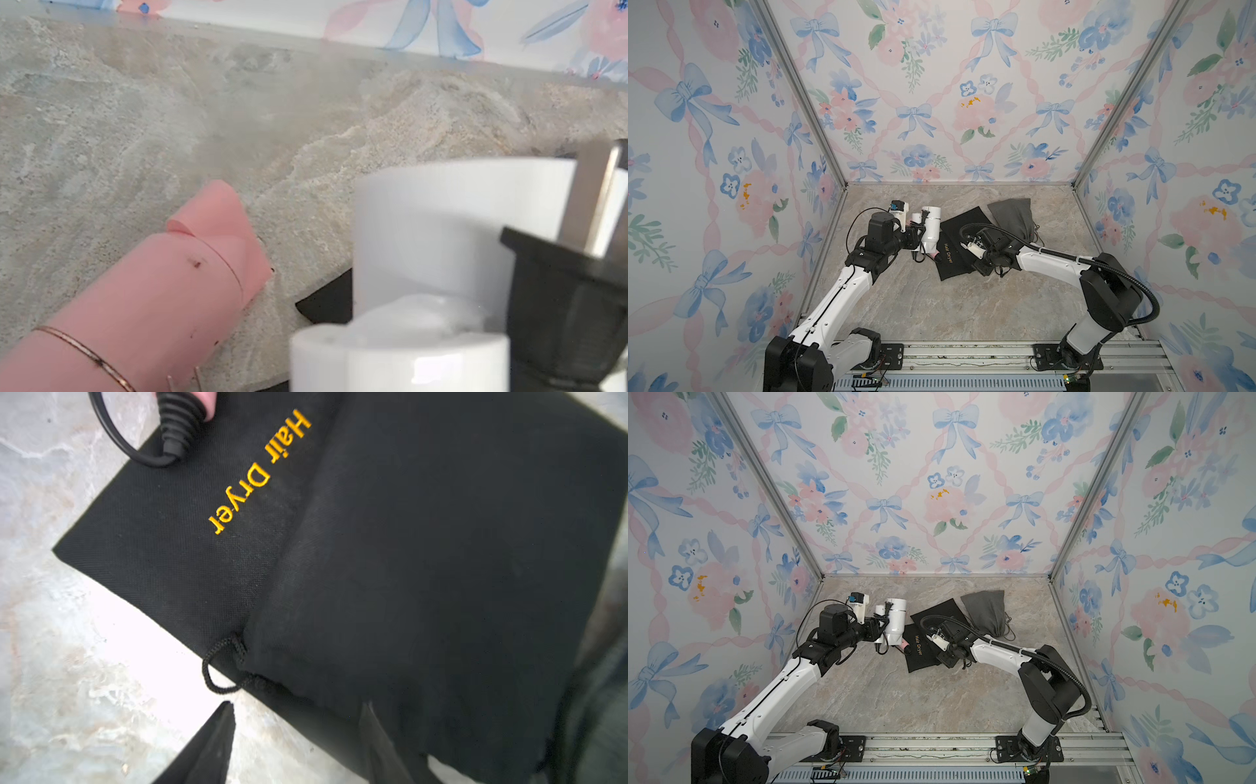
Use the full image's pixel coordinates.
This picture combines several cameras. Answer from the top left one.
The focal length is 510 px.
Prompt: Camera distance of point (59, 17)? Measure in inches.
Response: I'd estimate 18.0 inches.

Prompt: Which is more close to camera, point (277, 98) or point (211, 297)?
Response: Point (211, 297).

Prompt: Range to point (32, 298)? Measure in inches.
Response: Its depth is about 12.4 inches.

